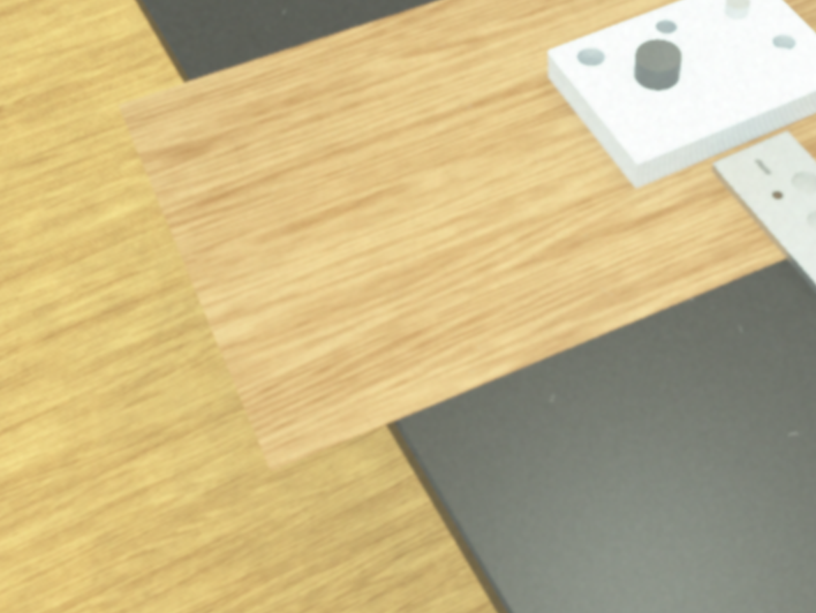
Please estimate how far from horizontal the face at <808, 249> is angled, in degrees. 0°
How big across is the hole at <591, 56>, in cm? 2.1 centimeters
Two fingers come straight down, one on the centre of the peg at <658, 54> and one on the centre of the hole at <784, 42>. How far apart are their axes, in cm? 9.7 centimeters
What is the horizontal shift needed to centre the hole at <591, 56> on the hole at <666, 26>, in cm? 6.2 centimeters
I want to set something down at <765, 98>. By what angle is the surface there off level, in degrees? 1°
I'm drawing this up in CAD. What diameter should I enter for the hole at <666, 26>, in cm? 1.7 centimeters
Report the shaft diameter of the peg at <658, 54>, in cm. 3.3 centimeters
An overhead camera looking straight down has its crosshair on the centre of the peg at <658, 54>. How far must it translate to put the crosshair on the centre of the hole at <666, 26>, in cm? 5.0 centimeters
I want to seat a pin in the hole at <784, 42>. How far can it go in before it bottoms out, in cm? 1.4 centimeters
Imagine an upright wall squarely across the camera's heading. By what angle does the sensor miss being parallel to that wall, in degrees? 53°
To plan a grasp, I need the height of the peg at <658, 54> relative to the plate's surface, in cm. 1.9 centimeters
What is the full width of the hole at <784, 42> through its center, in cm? 1.8 centimeters
